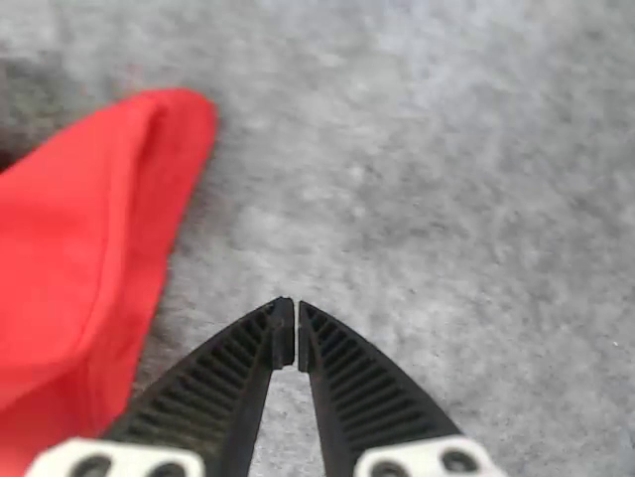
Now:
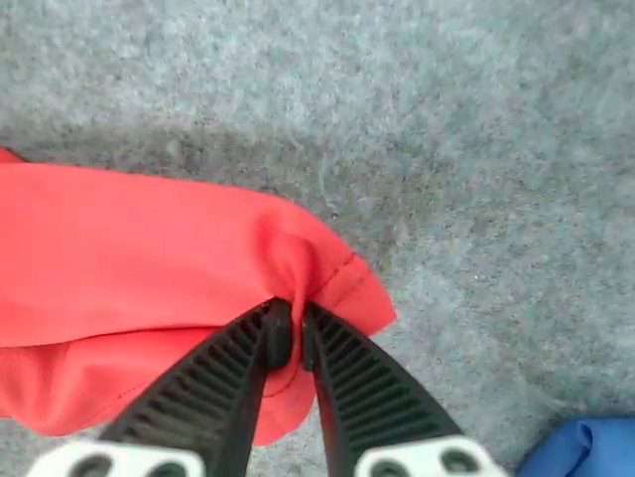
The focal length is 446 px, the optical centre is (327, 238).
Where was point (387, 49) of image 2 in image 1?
[604, 105]
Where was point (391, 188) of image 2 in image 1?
[562, 244]
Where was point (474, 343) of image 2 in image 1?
[591, 403]
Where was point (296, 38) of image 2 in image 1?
[515, 77]
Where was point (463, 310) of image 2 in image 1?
[592, 371]
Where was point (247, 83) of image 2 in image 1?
[449, 116]
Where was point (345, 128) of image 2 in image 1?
[536, 178]
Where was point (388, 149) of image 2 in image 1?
[572, 206]
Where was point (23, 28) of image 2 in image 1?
[222, 13]
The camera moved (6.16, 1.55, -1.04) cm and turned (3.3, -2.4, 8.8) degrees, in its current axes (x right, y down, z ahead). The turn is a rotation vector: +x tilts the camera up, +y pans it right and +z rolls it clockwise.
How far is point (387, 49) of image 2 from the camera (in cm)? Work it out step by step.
In image 1: (604, 105)
Lens distortion: small
Without the rotation = (604, 105) rotated by (-3.3, 2.4, -8.8) degrees = (603, 87)
Disparity in x = 603 − 387 = 216 px
Pixels from centre = 603 − 327 = 276 px
Depth = (focal length × move right − pixels from centre × move ahead) / disparity = (446 × 6.16 − 276 × (-1.04)) / 216 = (2747.36 − (-287.04)) / 216 = 3034.4 / 216 = 14.0 cm
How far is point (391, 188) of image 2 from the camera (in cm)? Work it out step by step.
In image 1: (562, 244)
Lens distortion: small
Without the rotation = (562, 244) rotated by (-3.3, 2.4, -8.8) degrees = (586, 232)
Disparity in x = 586 − 391 = 195 px
Pixels from centre = 586 − 327 = 259 px
Depth = (focal length × move right − pixels from centre × move ahead) / disparity = (446 × 6.16 − 259 × (-1.04)) / 195 = (2747.36 − (-269.36)) / 195 = 3016.72 / 195 = 15.5 cm
